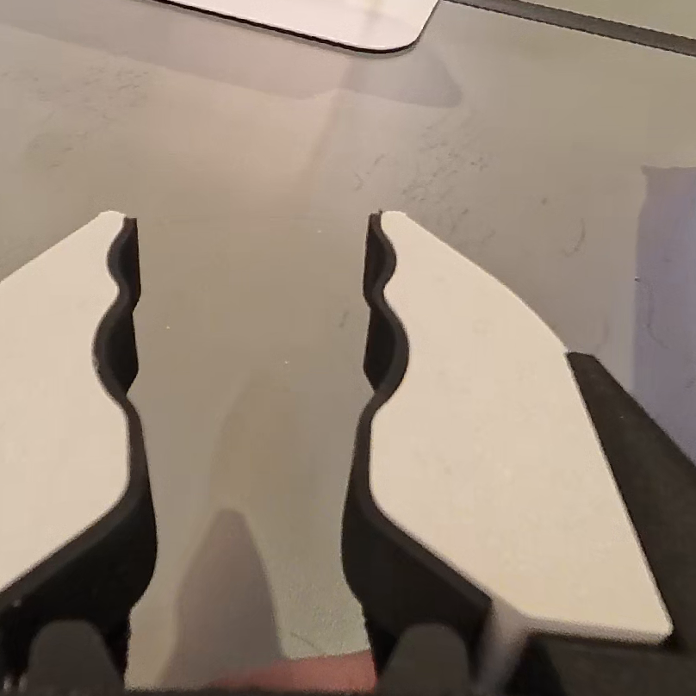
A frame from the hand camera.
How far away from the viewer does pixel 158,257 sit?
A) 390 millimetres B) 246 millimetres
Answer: B
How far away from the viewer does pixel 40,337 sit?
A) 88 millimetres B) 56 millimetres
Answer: A
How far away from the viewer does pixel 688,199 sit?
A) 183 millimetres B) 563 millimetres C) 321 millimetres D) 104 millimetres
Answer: C
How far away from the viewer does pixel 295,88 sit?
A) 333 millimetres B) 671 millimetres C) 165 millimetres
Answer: A
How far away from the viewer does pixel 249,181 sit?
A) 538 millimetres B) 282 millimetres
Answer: B
